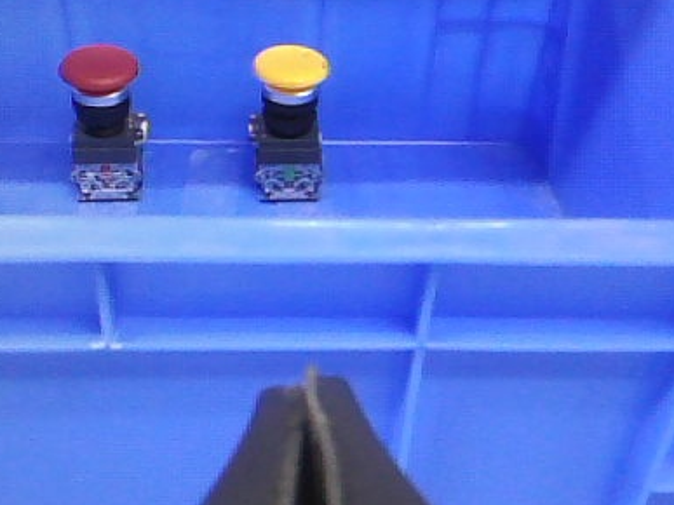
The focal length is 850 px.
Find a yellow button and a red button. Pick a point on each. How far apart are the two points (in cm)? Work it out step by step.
Yellow button: at (288, 67), depth ≈ 40.1 cm
Red button: at (98, 70), depth ≈ 39.4 cm
Gap in the image plane ≈ 8.8 cm
Depth gap = 40.1 - 39.4 = 0.7 cm
Straight-line distance = √(gap in the image plane² + depth gap²) = √(8.8² + 0.7²) = 8.8 cm
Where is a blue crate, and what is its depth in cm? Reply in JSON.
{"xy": [566, 265], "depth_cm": 17.0}
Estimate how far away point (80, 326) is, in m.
0.175
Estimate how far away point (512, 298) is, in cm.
17.6
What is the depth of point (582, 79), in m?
0.407
